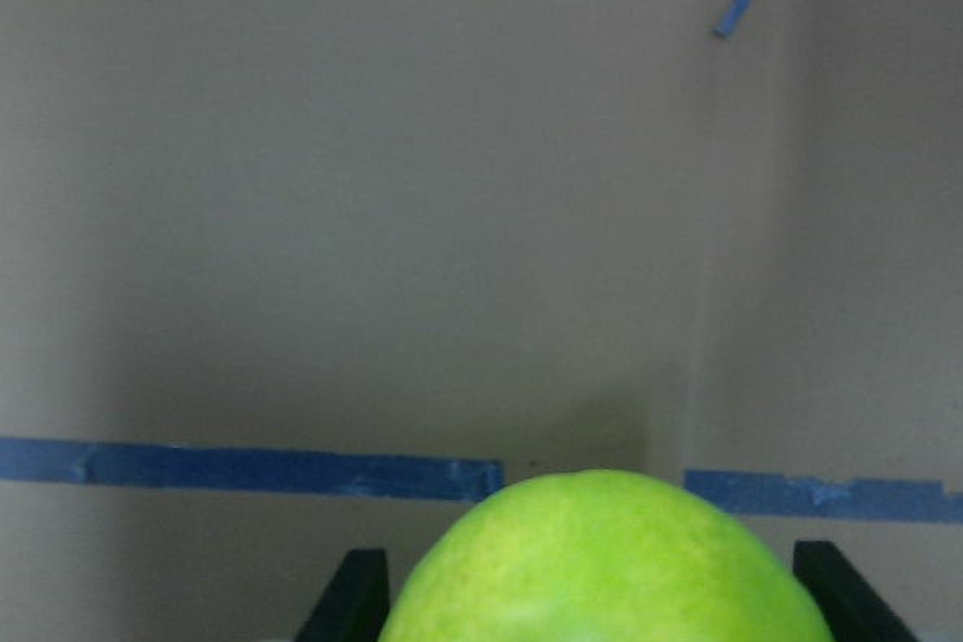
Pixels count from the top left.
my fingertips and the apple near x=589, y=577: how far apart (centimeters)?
Looks like 4.6 centimeters.
